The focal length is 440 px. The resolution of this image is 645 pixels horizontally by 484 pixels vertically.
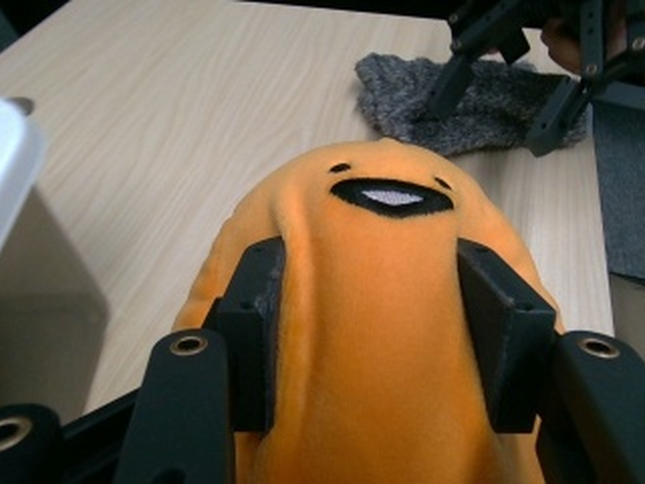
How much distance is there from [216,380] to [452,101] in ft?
0.93

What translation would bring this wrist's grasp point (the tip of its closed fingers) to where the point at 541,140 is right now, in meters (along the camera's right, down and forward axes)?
(0.107, -0.062, 0.120)

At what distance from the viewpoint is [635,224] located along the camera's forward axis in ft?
3.63

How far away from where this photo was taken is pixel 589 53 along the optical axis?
0.23m

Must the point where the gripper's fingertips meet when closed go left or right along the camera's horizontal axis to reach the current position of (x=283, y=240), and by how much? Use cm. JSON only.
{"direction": "left", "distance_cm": 1.9}

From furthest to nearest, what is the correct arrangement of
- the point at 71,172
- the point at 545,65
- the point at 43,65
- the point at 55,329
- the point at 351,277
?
the point at 43,65 → the point at 545,65 → the point at 71,172 → the point at 55,329 → the point at 351,277

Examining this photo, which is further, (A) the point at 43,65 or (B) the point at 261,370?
(A) the point at 43,65

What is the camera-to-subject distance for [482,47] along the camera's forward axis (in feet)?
0.92

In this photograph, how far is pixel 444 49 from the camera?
1.441 ft

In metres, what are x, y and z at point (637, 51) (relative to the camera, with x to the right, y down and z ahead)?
(0.158, -0.095, 0.216)

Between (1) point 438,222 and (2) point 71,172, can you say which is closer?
(1) point 438,222

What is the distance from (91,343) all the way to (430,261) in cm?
23.1

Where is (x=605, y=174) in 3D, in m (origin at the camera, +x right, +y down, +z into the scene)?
(0.796, -0.190, 1.215)

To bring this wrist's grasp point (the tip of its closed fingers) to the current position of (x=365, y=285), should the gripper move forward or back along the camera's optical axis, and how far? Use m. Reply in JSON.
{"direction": "back", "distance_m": 0.026}

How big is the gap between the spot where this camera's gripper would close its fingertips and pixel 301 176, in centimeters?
3.1

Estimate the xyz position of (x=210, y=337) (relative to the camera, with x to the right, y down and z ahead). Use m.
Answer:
(-0.018, 0.016, 0.071)

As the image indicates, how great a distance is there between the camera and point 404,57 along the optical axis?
0.43 m

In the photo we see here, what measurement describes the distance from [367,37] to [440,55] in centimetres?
8.1

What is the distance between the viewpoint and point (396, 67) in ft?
1.26

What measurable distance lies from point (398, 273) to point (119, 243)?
272mm

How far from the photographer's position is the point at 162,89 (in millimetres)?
419

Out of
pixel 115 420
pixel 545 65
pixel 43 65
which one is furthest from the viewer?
pixel 43 65

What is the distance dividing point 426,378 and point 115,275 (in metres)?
0.26

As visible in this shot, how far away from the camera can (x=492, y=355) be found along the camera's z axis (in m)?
0.08

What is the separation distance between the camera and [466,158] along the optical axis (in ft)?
1.12

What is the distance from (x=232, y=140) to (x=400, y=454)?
330 millimetres
